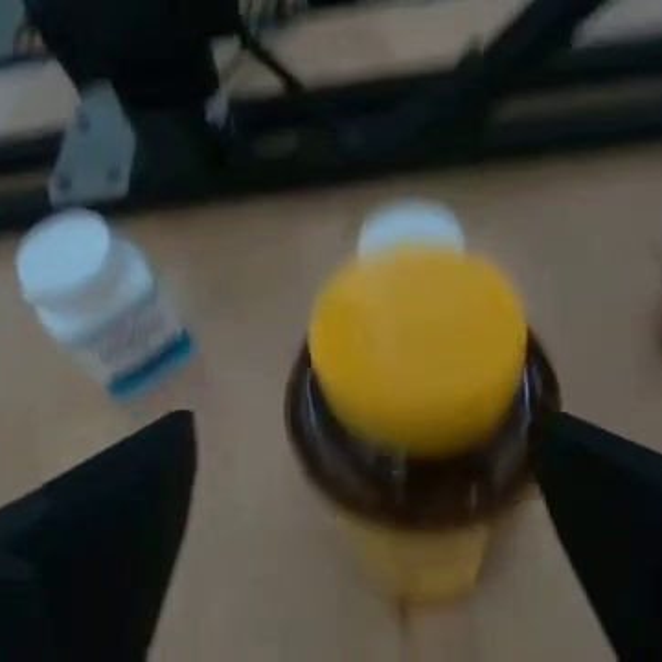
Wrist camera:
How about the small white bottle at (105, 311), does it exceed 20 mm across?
yes
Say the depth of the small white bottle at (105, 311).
approx. 23.3 cm
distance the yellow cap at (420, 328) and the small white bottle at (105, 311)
approx. 15.6 cm
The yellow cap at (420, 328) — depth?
approx. 11.5 cm
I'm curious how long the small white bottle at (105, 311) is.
approx. 8.8 cm
